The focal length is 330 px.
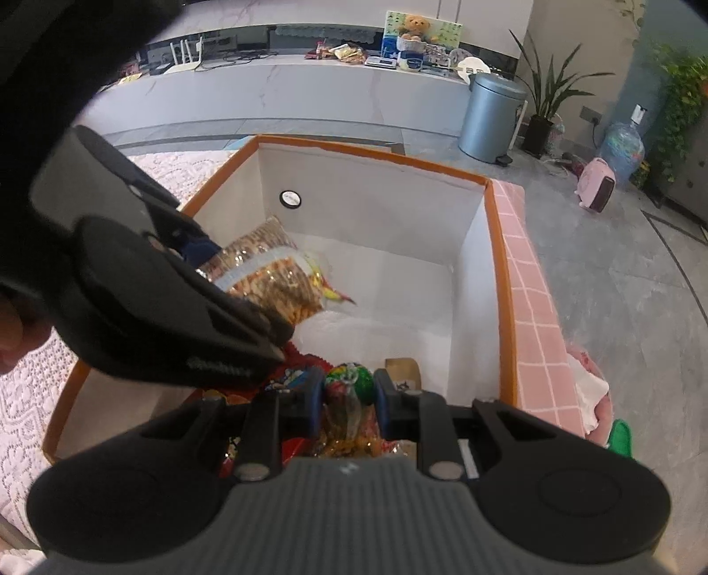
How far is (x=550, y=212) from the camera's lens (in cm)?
119.1

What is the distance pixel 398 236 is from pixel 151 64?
210.5 centimetres

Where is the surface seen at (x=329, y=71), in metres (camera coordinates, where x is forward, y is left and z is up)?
(1.283, 0.105, 1.062)

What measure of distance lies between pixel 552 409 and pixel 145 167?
635 mm

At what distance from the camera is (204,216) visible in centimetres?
22.8

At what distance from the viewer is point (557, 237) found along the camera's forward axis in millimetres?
1094

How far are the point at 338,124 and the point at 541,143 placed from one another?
1.105 metres

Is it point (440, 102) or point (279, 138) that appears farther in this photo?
point (440, 102)

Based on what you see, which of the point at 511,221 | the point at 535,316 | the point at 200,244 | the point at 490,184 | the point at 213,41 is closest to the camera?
the point at 200,244

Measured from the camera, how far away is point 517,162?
56.32 inches

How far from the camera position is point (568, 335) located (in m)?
0.828

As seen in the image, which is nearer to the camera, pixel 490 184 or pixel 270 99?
pixel 490 184

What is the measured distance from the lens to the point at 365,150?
256 millimetres

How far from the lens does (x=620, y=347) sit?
0.807 metres

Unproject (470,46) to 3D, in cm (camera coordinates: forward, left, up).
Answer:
(129.5, -62.9, 134.1)

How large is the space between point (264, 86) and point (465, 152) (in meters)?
1.025

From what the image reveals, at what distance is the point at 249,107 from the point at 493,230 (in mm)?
1645

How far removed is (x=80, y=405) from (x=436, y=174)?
11.79 inches

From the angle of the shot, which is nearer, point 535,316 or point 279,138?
point 279,138

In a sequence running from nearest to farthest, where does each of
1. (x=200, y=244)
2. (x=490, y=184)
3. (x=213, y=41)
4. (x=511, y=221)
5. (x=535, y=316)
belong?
(x=200, y=244), (x=490, y=184), (x=535, y=316), (x=511, y=221), (x=213, y=41)

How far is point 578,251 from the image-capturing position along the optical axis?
106.3 cm

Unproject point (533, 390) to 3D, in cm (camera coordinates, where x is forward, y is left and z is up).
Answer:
(26.8, -17.0, -8.5)

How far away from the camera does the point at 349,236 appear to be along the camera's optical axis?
13.30 inches
